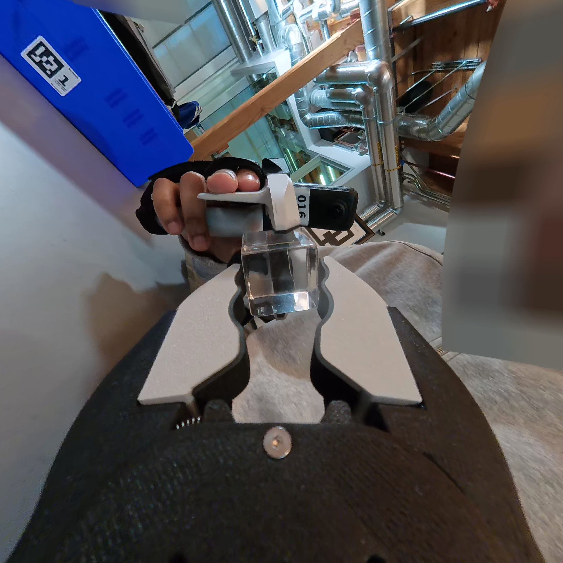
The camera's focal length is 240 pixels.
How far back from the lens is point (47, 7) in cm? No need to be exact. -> It's roughly 23 cm from the lens.
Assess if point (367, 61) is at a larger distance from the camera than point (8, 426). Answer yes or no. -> yes
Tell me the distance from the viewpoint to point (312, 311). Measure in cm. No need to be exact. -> Roughly 33 cm from the viewpoint.
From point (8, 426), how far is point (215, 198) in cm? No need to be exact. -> I get 13 cm.
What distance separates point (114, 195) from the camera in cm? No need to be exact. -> 27 cm, roughly.
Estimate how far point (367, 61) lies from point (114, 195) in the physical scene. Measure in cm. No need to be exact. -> 288 cm
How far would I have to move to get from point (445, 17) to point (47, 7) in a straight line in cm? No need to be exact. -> Looks like 355 cm.
